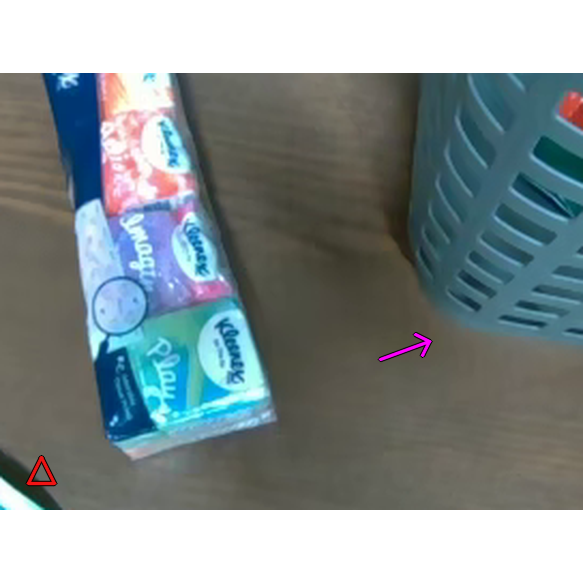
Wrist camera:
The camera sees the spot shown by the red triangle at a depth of 33.9 cm.
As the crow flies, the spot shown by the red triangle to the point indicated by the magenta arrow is 20.9 cm.
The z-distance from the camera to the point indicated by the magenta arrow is 38.1 cm.
